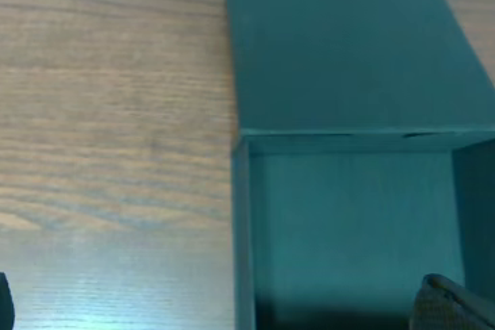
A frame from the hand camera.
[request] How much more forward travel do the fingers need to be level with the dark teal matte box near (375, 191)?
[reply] 25.4 cm
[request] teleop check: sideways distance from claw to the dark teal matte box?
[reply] right: 14.5 cm
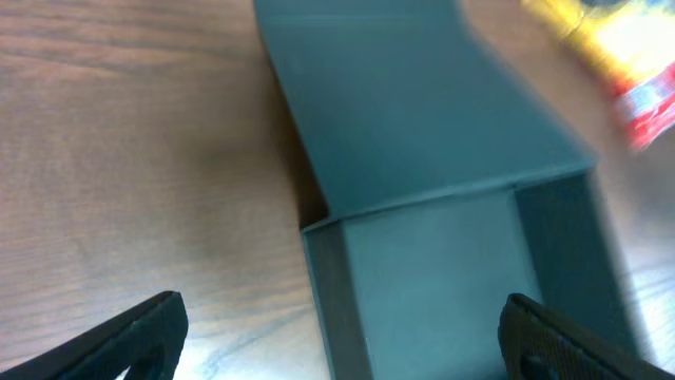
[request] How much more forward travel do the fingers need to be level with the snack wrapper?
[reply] 29.6 cm
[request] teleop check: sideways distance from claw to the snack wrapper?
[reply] right: 27.4 cm
